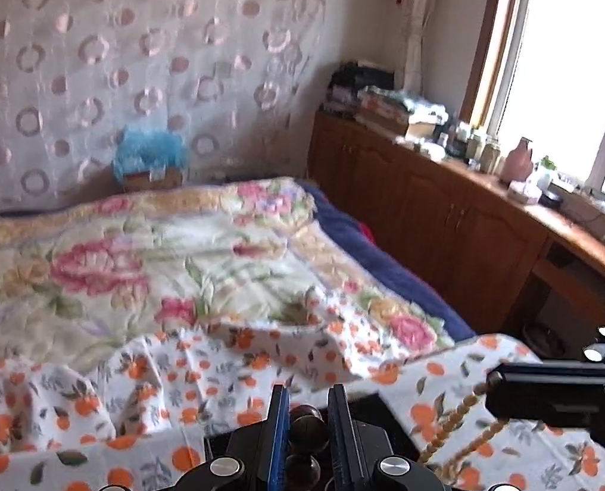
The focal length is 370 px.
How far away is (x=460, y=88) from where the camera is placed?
68.99 inches

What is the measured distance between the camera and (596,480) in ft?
0.756

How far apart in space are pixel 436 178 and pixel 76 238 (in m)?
1.393

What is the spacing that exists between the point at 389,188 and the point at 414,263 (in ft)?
1.266

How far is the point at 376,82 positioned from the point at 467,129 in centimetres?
58.7

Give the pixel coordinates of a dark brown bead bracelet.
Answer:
(303,470)

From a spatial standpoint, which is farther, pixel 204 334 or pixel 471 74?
pixel 471 74

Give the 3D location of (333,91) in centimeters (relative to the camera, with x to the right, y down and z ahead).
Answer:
(18.3, -94.7, 209.5)

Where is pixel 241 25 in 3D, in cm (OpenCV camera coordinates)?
(-31.7, -117.2, 166.6)

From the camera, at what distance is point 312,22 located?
183.1cm

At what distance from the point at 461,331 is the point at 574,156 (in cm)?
122.4

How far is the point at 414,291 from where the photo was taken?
39.30 inches

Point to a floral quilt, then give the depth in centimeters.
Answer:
(118,268), 86.8 centimeters

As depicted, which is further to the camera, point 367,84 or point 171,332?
point 367,84

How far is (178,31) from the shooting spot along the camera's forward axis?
5.085ft

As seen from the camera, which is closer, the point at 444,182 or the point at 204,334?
the point at 204,334

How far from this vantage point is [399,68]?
192.2 cm

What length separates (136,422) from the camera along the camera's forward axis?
19.33 inches

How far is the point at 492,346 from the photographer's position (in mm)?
396
